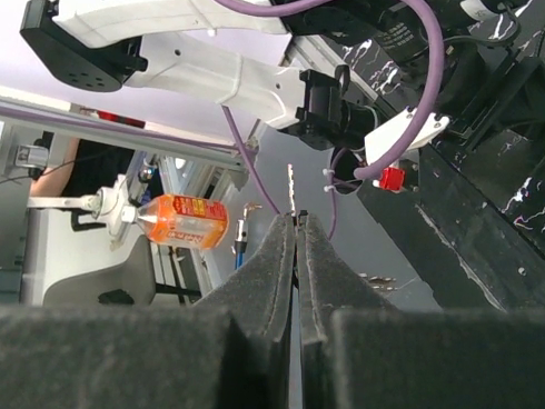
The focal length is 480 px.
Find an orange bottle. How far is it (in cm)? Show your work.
Pixel: (182, 221)
Edges: (137, 216), (227, 226)
Size in the image = √((227 − 137)² + (226 − 216)²) = 91 px
Actual size ≈ 17.7 cm
Depth = focal length × actual size / size in the image = 480 × 17.7 / 91 = 93.4 cm
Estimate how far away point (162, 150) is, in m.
0.894
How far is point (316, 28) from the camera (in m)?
0.337
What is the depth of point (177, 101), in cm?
89.3
